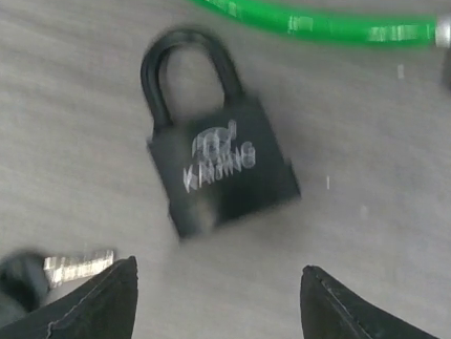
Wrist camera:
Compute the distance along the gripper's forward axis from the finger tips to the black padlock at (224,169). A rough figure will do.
Roughly 2 inches
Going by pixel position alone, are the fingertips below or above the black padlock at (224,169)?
Below
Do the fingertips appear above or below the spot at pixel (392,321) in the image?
Above
